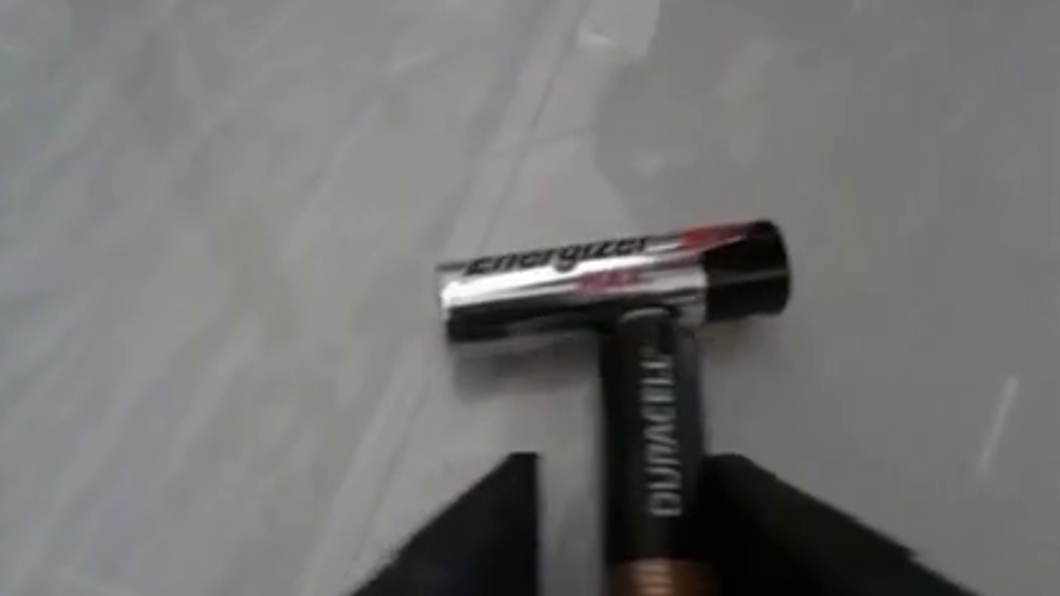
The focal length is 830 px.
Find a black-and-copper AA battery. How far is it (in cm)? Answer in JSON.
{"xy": [660, 574], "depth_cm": 8.6}
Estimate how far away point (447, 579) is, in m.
0.071
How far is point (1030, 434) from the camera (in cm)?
10.7
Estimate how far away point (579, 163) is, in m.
0.125
